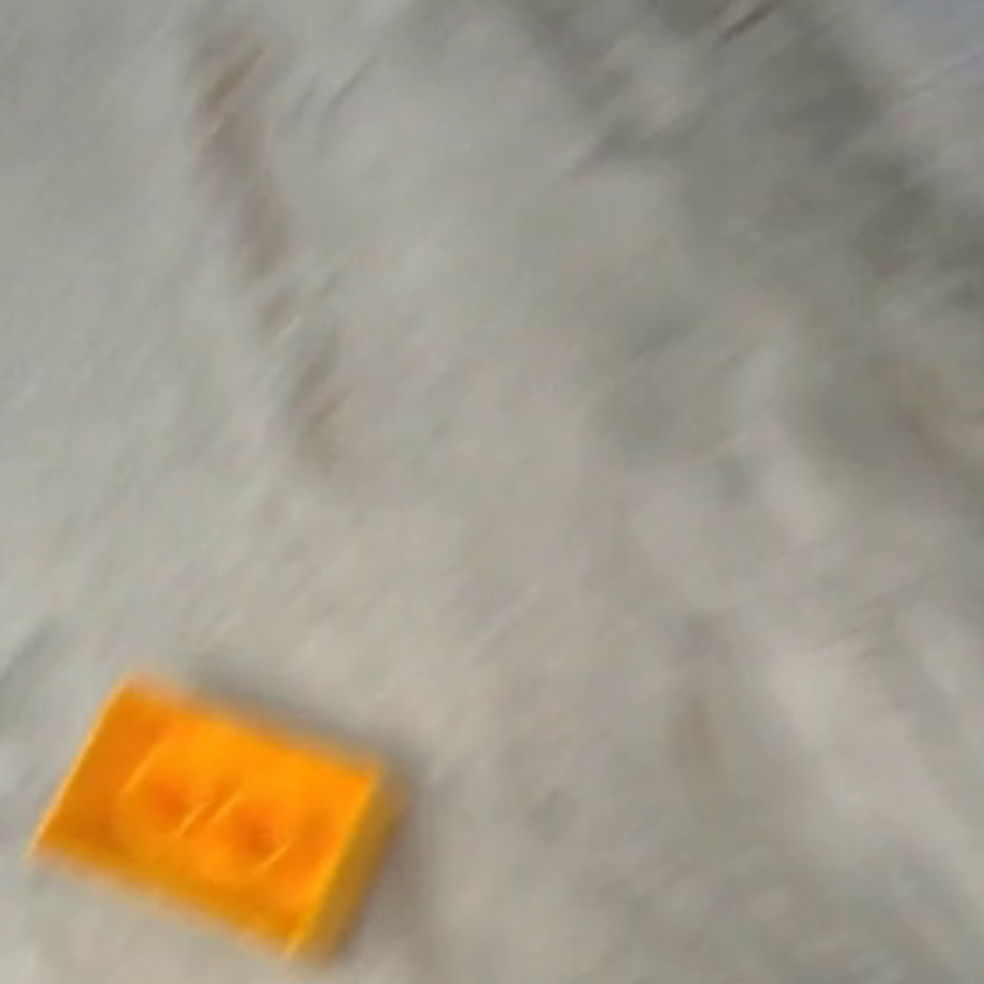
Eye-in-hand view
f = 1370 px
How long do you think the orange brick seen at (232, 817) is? 5 centimetres
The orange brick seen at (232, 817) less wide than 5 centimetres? Yes
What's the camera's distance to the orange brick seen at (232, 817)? 22 centimetres
